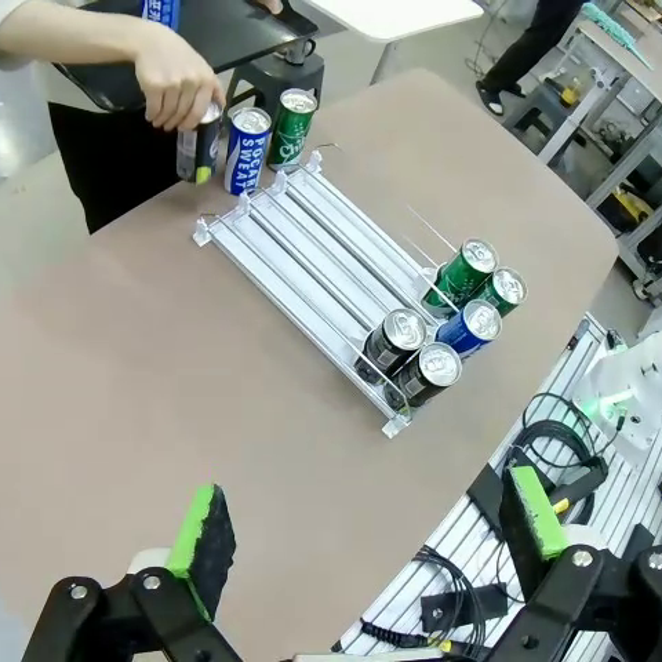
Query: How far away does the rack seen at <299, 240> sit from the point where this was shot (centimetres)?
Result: 70.3 cm
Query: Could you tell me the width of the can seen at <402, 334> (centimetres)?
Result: 4.9 cm
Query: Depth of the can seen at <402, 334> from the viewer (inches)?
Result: 21.3 in
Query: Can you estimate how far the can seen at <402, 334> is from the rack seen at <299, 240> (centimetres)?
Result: 24.3 cm
